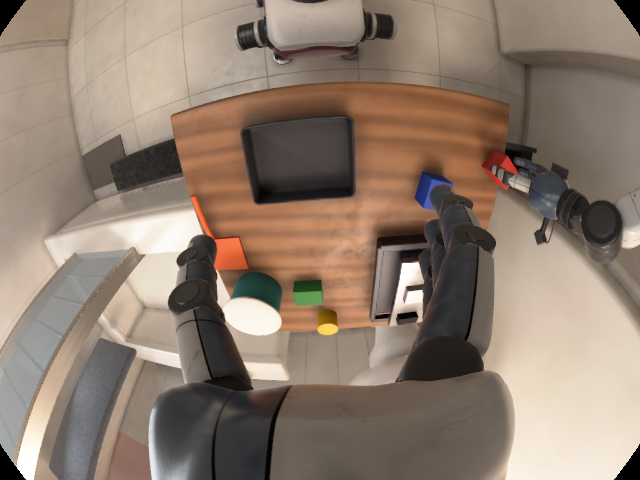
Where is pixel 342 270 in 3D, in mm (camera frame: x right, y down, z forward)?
(53, 72, 535)

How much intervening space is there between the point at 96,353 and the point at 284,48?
80.93 inches

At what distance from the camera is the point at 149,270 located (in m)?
1.343

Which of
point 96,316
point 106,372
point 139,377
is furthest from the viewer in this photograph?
point 139,377

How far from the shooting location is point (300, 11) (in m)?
0.383

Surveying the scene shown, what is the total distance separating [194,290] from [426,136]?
43.0cm

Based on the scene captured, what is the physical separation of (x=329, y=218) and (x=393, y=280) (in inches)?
8.56

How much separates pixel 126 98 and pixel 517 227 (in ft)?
6.817

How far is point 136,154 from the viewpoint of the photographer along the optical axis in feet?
3.348

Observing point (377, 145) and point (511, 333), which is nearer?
point (377, 145)

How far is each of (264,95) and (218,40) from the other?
38.93 inches

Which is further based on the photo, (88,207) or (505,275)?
(88,207)

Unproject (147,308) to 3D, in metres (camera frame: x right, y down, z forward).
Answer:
(-1.544, 0.613, 1.578)

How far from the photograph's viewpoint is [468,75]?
848 mm

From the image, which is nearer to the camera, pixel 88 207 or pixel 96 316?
pixel 96 316

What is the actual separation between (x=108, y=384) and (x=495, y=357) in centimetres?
206.5

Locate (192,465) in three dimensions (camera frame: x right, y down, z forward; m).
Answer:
(-0.019, 0.034, 0.018)

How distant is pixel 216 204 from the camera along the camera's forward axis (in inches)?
17.21

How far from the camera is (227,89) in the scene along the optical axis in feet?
3.057

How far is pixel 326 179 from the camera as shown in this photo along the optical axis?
0.410 meters

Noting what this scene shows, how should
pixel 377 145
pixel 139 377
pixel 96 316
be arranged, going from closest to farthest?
pixel 377 145 < pixel 96 316 < pixel 139 377

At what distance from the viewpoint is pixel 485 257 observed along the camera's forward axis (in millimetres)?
59

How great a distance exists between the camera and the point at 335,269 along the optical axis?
1.750 feet
